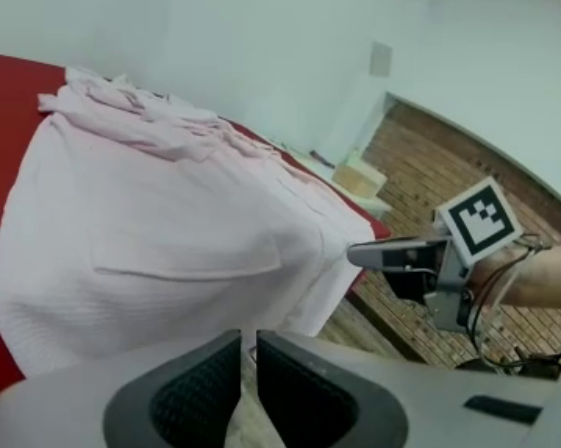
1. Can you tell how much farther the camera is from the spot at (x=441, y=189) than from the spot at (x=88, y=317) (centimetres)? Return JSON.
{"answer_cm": 132.1}
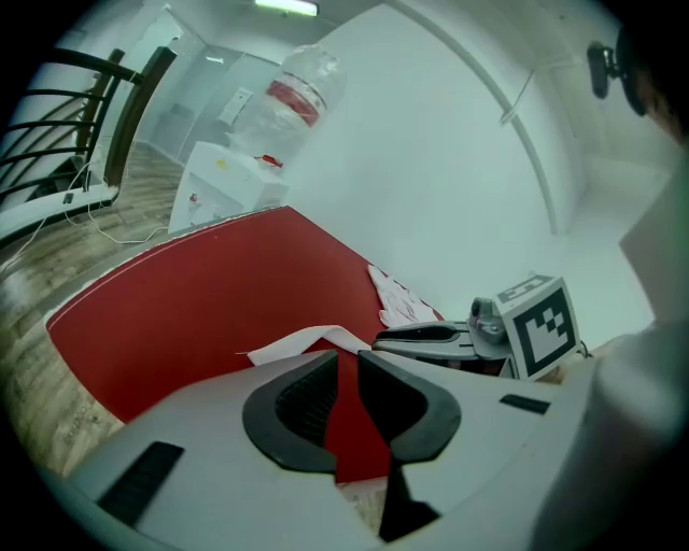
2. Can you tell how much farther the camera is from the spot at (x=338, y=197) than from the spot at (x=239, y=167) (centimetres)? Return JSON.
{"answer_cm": 34.4}
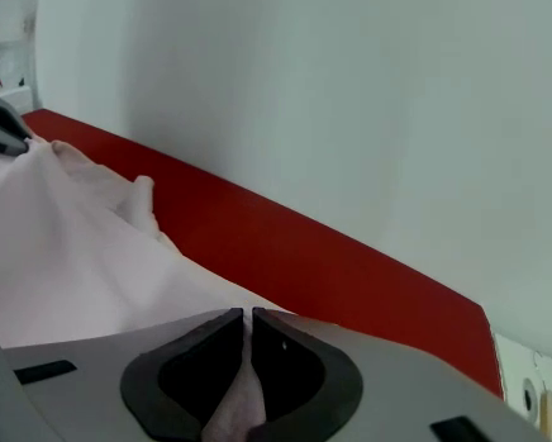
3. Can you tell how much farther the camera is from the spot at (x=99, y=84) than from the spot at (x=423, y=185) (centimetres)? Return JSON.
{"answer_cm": 4.6}
